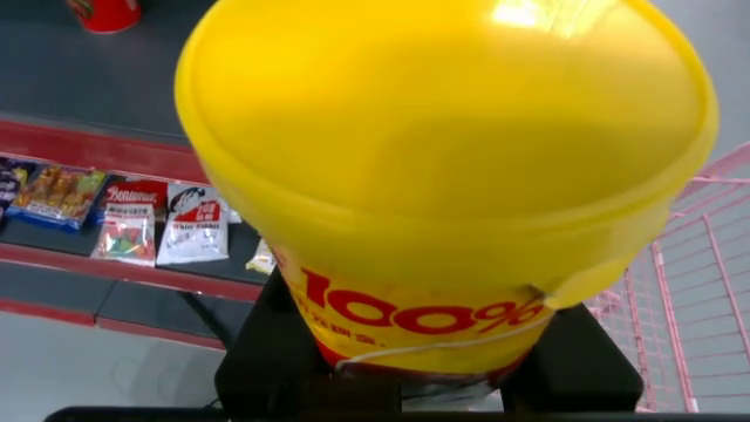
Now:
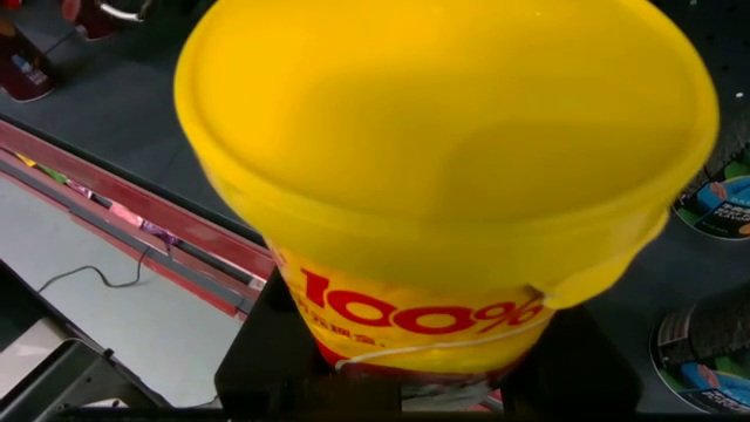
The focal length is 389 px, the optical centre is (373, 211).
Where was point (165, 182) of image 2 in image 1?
out of view
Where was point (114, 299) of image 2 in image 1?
out of view
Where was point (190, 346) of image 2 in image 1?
[41, 374]
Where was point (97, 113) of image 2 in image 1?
out of view
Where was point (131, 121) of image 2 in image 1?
out of view
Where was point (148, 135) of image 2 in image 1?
out of view
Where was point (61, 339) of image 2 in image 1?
out of view
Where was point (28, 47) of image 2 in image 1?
out of view
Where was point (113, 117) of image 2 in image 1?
out of view
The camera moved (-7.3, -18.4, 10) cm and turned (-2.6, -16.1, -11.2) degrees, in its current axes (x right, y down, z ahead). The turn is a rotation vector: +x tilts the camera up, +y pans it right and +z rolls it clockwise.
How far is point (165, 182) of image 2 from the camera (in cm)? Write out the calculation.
In image 1: out of view, so can't triangulate
Depth ≈ 39.9 cm
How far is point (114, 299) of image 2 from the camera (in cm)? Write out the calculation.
In image 1: out of view, so can't triangulate
Depth ≈ 134.1 cm
